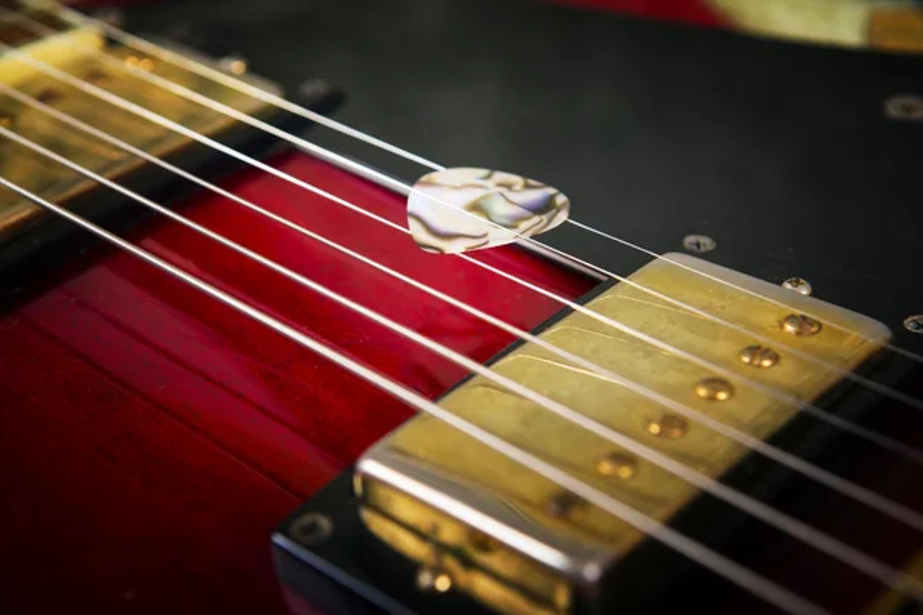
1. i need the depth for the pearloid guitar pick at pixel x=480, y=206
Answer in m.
0.300 m
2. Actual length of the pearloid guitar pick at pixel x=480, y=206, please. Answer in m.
0.029 m
